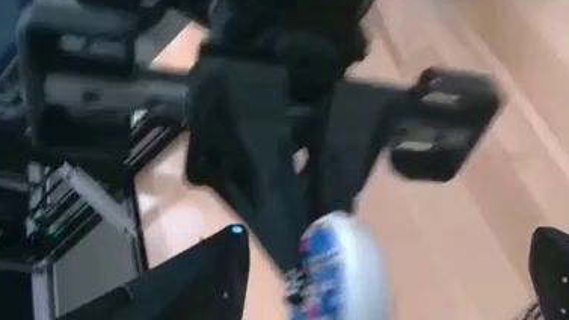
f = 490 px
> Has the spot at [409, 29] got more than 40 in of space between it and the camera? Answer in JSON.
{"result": false}
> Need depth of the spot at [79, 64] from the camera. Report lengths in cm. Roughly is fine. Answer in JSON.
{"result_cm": 18}
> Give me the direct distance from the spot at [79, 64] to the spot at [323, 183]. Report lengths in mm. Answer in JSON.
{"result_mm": 93}
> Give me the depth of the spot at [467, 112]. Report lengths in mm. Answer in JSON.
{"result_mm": 211}
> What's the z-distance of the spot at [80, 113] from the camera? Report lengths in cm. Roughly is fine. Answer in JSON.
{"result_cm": 18}
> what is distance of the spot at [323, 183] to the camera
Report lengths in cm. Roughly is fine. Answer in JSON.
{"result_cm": 16}
